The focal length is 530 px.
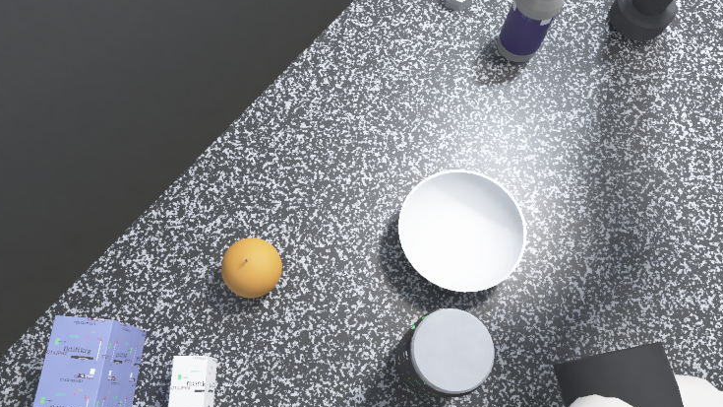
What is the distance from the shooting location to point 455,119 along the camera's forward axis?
2.364 feet

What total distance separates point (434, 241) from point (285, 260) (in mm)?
184

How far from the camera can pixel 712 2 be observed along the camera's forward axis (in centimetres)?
79.7

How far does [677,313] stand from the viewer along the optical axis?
2.093 ft

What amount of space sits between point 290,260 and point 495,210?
0.258 meters

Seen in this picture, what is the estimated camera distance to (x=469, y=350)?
1.556 feet

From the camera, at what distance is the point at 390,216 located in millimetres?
671

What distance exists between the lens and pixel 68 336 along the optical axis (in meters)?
0.519

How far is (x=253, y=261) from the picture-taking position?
0.582m

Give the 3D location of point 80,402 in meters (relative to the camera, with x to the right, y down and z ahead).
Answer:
(-0.269, 0.190, 0.498)

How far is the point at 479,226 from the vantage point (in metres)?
0.665

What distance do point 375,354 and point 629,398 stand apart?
276mm

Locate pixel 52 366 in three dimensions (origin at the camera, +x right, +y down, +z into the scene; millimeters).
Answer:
(-301, 158, 509)

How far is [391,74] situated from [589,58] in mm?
280

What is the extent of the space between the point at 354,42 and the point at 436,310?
0.423 m

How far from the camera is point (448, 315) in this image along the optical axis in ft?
1.589

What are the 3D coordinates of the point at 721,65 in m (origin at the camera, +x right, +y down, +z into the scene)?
(0.501, -0.192, 0.760)
